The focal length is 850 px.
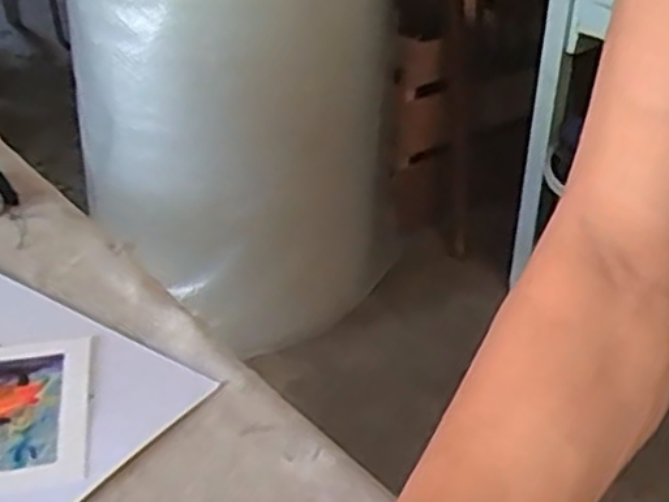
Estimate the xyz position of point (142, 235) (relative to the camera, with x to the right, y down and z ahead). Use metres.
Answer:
(-0.344, -0.030, 1.554)

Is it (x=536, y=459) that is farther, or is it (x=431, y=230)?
(x=431, y=230)

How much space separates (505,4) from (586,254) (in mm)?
1921

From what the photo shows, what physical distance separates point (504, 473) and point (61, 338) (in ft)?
1.079

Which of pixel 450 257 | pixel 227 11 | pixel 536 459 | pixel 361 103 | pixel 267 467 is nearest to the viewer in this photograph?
pixel 536 459

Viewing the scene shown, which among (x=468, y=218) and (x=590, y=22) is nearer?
(x=590, y=22)

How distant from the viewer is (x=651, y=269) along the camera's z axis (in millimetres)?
339

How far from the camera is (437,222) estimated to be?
2125 mm

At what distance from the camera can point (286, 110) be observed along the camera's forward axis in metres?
1.643

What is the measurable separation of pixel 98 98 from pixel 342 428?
78.9cm

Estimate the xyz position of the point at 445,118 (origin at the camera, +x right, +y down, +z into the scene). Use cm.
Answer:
(27.9, -33.4, 208.9)

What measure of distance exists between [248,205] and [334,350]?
0.395m

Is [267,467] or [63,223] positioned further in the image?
[63,223]

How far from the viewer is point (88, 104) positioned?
5.192ft

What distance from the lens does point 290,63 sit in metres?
1.616

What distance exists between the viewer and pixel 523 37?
219.1 centimetres

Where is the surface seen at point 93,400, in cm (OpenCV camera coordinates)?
(-13.9, 8.6, 50.6)

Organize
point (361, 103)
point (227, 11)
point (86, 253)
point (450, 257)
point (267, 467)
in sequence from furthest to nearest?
point (450, 257) > point (361, 103) > point (227, 11) > point (86, 253) > point (267, 467)

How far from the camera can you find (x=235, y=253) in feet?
5.387

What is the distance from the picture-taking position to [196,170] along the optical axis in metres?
1.564

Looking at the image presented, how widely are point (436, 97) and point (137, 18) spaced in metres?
0.859

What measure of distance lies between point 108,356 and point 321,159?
48.35 inches

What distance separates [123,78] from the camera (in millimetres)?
1457
